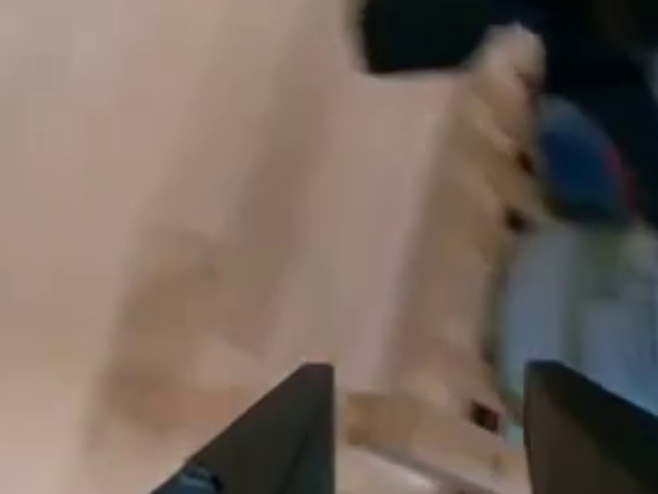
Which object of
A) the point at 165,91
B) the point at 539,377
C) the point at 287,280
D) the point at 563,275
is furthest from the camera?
the point at 287,280

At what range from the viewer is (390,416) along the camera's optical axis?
27.7 cm

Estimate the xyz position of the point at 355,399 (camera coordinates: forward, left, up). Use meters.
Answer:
(0.293, -0.010, -0.057)

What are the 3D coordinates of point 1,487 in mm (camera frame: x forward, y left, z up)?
(332, 138, -101)

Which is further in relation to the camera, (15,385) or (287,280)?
(287,280)

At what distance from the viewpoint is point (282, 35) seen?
47.2 centimetres

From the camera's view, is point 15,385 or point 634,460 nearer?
point 634,460

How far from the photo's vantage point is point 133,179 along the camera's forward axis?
392mm

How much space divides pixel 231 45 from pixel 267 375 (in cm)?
18.4

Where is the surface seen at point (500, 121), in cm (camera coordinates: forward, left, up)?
(32.1, -6.9, 5.0)

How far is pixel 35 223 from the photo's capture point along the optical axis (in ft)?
1.163

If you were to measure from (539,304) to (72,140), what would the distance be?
0.222 meters

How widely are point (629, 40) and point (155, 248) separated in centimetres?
29.5

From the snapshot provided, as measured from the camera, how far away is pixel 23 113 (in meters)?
0.355

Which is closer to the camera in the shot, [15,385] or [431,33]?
[431,33]

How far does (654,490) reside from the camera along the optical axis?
0.068 meters

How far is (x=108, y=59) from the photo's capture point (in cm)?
38.8

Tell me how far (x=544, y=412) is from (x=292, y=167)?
0.384m

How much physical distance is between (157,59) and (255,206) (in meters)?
0.094

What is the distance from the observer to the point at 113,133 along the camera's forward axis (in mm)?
386

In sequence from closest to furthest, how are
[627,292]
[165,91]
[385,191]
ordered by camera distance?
[627,292], [165,91], [385,191]

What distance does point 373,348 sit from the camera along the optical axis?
1.661 feet

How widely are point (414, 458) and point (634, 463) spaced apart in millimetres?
208
